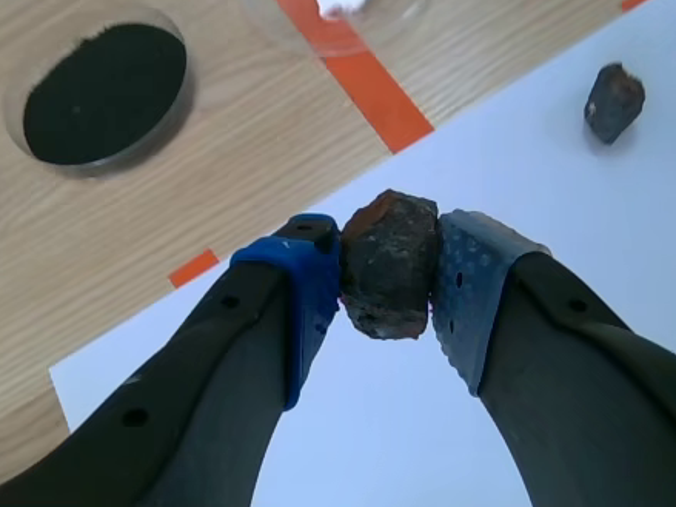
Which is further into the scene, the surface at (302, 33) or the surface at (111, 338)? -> the surface at (302, 33)
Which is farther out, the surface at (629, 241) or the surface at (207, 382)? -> the surface at (629, 241)
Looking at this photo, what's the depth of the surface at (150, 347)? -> 9.1 inches
